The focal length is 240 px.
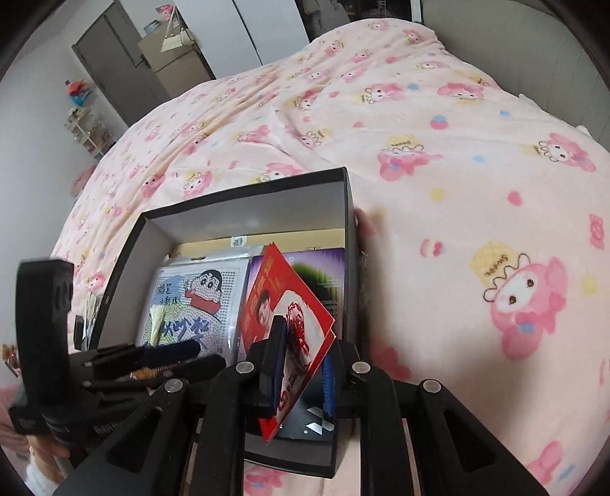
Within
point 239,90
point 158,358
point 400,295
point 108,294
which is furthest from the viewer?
point 239,90

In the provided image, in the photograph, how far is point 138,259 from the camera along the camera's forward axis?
10.82 inches

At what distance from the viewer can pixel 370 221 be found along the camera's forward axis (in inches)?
9.85

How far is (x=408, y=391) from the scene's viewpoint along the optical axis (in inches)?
2.67

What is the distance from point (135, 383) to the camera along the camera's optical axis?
0.100 metres

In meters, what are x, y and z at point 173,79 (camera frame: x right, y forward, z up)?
(-1.048, 1.264, 1.480)

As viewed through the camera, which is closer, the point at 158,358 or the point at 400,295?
the point at 158,358

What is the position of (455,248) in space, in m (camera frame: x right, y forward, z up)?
(0.138, 0.179, 0.012)

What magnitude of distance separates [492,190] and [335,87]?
0.429 metres

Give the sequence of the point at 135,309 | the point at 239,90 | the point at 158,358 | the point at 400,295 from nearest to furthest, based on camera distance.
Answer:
the point at 158,358 → the point at 400,295 → the point at 135,309 → the point at 239,90

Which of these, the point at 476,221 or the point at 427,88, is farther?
the point at 427,88

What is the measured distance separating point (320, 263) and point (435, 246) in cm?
11.4

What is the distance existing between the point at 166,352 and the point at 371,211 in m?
0.252

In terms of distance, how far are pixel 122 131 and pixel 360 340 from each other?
3.046 metres

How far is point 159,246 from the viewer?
31.5 cm

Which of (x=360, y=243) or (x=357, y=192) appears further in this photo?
(x=357, y=192)

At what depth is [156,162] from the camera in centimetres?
52.8

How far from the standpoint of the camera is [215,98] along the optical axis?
63.9 centimetres

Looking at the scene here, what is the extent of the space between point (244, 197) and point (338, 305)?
0.148m

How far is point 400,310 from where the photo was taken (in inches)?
7.52

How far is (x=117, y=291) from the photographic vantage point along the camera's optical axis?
237 mm

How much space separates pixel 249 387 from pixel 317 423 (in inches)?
4.91

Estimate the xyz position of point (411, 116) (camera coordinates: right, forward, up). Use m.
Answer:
(0.168, 0.282, 0.223)
